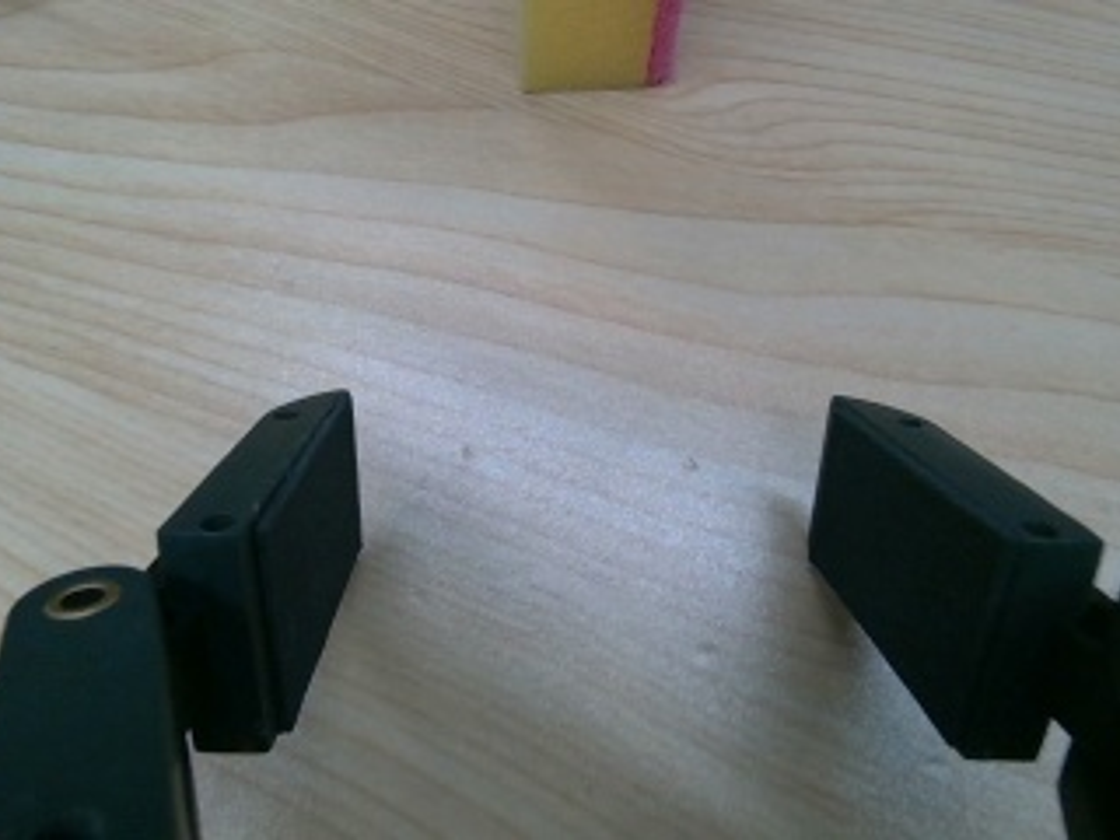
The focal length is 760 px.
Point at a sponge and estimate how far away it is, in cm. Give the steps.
Position in the image: (600, 43)
Edges: (526, 45), (673, 45)
Apparent size = 673 - 526 = 147 px
Real size ~ 2.8 cm
Distance from the camera = focal length * real size / apparent size = 760 * 2.8 / 147 = 14.5 cm
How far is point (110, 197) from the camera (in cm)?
14.5
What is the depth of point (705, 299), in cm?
12.9
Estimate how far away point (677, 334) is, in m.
0.126
